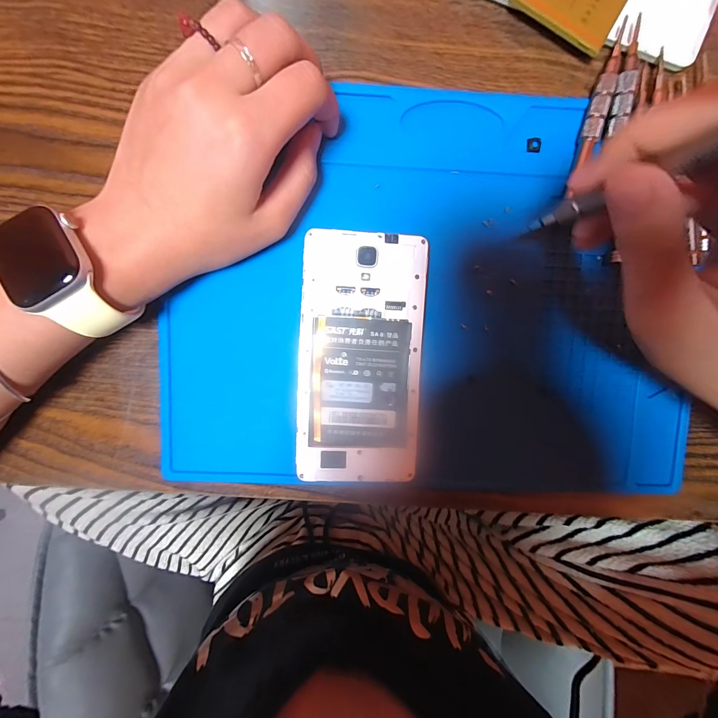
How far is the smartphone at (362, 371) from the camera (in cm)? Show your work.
Edges: (367, 232), (353, 481)
Physical span across the view ≈ 14.4 cm
Span in pixels = √((367 - 353)² + (481 - 232)²) = 249 px
Focal length ≈ 320 px
Depth = focal length · physical span / span in pixels = 320 · 14.4 / 249 = 18.5 cm
